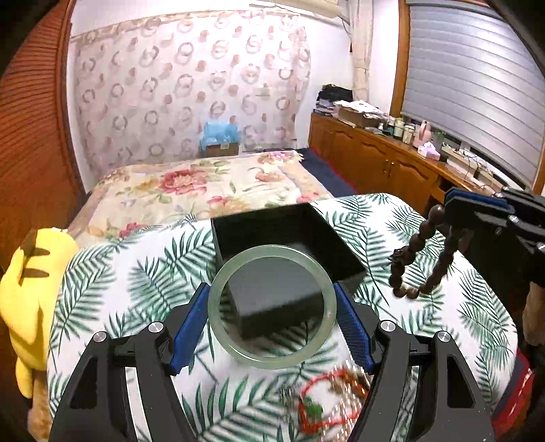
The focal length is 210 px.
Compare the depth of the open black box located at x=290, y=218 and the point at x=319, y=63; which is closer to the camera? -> The open black box located at x=290, y=218.
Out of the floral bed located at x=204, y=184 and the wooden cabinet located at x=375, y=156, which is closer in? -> The floral bed.
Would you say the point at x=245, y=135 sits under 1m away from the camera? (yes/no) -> No.
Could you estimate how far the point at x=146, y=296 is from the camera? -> 0.20m.
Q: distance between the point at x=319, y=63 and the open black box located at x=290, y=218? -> 2.25m.
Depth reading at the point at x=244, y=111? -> 1.77m.
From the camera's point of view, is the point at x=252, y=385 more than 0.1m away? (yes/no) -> Yes.
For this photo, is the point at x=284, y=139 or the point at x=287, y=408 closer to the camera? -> The point at x=287, y=408.
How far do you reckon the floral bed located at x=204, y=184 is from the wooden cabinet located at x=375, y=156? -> 1.24m.
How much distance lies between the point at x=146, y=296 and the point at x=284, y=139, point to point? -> 2.13m.
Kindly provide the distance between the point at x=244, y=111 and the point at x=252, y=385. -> 2.09m.
